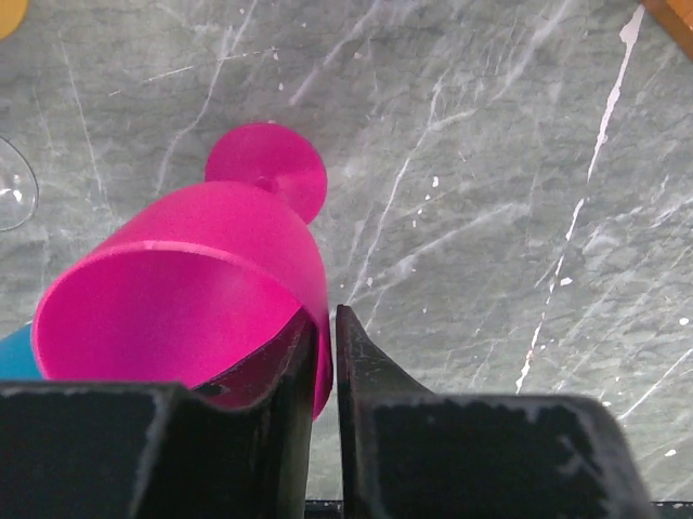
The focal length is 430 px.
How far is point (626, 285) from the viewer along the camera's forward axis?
0.31m

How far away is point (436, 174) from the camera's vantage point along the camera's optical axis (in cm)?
26.9

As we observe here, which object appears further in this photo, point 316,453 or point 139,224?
point 316,453

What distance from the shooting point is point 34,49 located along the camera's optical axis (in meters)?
0.23

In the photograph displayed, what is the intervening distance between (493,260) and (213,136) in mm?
203

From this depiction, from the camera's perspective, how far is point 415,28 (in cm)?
23.2

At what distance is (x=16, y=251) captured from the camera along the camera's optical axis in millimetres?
281

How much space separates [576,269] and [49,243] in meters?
0.37

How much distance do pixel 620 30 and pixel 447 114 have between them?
10.4 centimetres

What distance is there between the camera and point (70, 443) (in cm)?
3.1

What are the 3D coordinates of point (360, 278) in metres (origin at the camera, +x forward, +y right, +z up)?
(0.301, 0.010, -0.011)

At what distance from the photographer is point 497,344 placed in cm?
33.4

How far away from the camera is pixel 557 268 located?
30.5 cm

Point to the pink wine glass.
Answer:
(195, 292)

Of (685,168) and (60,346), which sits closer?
(60,346)

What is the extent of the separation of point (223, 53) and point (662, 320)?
0.37 m

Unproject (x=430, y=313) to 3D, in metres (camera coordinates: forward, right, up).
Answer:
(0.317, 0.064, -0.038)

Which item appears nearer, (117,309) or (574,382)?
(117,309)
